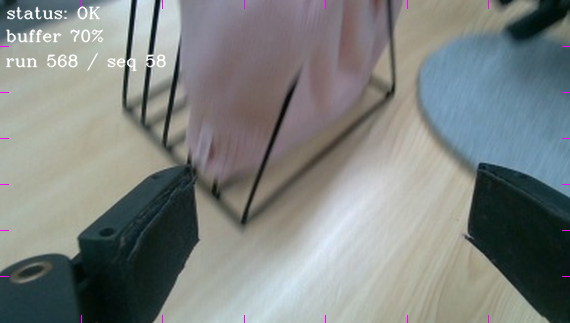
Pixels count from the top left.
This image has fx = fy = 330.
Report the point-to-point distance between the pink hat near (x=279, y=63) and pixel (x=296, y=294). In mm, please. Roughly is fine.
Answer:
Approximately 140 mm
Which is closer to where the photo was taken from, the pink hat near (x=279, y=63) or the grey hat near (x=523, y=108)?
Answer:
The pink hat
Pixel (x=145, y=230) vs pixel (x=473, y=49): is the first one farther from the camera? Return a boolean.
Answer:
False
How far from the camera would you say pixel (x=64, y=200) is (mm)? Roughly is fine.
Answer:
Approximately 244 mm
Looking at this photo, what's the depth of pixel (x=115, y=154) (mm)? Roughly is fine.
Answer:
Approximately 268 mm
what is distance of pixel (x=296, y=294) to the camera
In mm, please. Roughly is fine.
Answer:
Approximately 206 mm
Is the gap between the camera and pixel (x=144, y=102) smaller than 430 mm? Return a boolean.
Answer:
True
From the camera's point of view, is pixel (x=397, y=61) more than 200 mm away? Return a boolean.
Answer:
True
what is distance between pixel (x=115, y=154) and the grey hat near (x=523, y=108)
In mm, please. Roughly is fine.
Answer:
Approximately 361 mm
